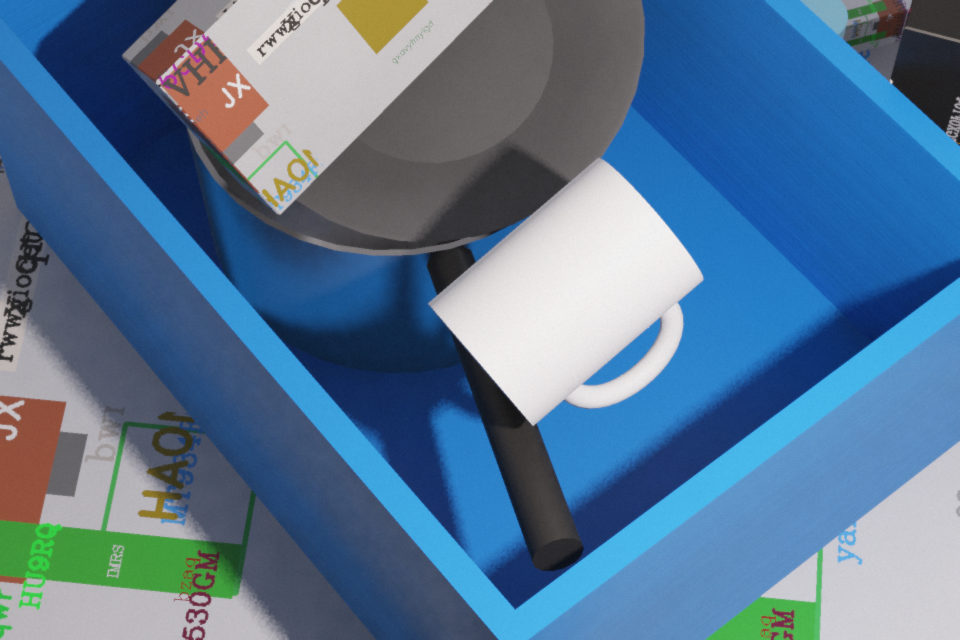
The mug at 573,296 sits 36 inches from the camera.
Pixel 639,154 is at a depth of 47 inches.
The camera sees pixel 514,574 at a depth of 42 inches.
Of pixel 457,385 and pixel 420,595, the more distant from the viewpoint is pixel 457,385.
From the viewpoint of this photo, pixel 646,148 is 47 inches away.
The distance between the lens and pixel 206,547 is 43 inches.
